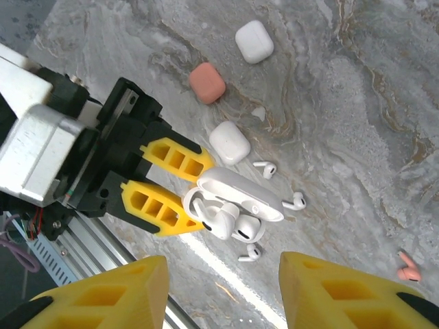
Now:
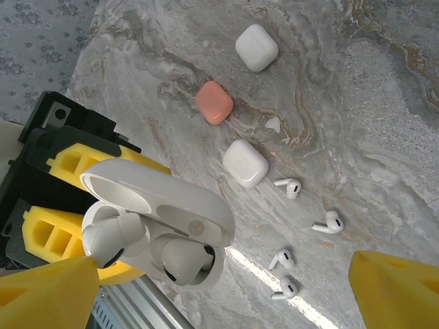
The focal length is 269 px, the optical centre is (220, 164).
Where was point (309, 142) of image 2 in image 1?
[287, 133]
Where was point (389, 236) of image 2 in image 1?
[339, 215]
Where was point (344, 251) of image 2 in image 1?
[303, 225]
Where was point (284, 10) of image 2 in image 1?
[283, 14]
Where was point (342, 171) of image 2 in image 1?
[311, 161]
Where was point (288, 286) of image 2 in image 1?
[254, 250]
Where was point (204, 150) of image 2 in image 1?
[190, 125]
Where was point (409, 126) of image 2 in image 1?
[366, 133]
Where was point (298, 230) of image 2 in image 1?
hidden
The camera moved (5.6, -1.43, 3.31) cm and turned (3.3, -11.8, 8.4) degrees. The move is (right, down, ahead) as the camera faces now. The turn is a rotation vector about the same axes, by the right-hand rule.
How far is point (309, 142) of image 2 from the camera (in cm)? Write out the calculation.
Same point in image 1: (287, 133)
Lens distortion: small
With the camera's turn undone = (287, 133) rotated by (-3.3, 11.8, -8.4) degrees = (344, 133)
Shift in x = 344 - 309 = 35 px
Pixels from centre = 344 - 220 = 124 px
Depth = (focal length * move right - pixels from centre * move ahead) / shift = (269 * 5.6 - 124 * 3.31) / 35 = (1506.4 - 410.44) / 35 = 1095.96 / 35 = 31.3 cm
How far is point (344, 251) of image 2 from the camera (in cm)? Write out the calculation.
Same point in image 1: (303, 225)
Lens distortion: small
With the camera's turn undone = (303, 225) rotated by (-3.3, 11.8, -8.4) degrees = (381, 230)
Shift in x = 381 - 344 = 37 px
Pixels from centre = 381 - 220 = 161 px
Depth = (focal length * move right - pixels from centre * move ahead) / shift = (269 * 5.6 - 161 * 3.31) / 37 = (1506.4 - 532.91) / 37 = 973.49 / 37 = 26.3 cm
